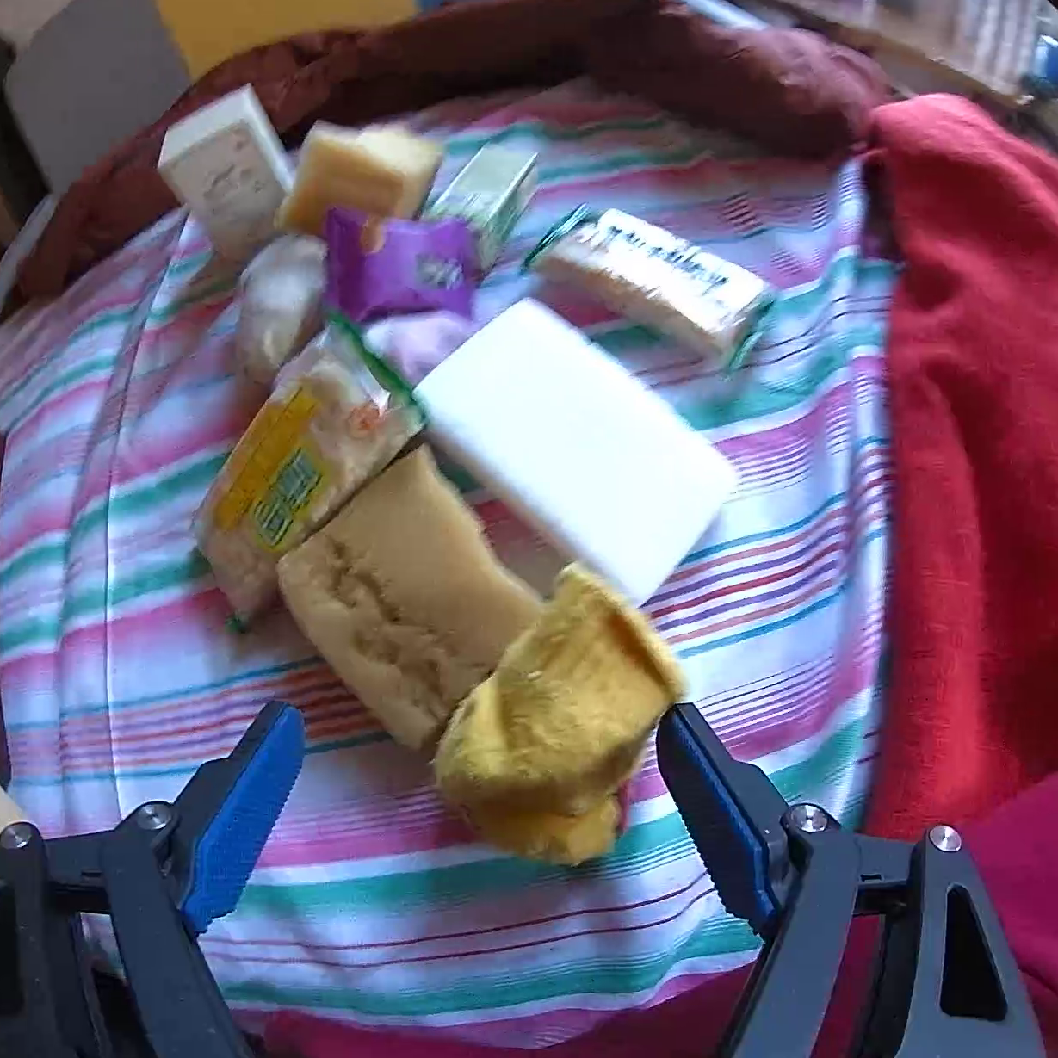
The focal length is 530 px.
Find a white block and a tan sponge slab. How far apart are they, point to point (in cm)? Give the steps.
White block: pixel (576, 449), depth: about 15.3 cm
Tan sponge slab: pixel (394, 586), depth: about 14.7 cm
Offset in the image plane: about 6.6 cm
Depth offset = 15.3 - 14.7 = 0.6 cm
Distance = sqrt(offset in the image plane^2 + depth offset^2) = sqrt(6.6^2 + 0.6^2) = 6.6 cm
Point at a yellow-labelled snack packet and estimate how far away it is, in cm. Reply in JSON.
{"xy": [301, 484], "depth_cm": 15.6}
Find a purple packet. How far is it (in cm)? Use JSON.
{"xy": [404, 269], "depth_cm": 17.5}
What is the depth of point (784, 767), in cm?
13.7
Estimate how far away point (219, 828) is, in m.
0.07
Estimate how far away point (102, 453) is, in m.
0.23
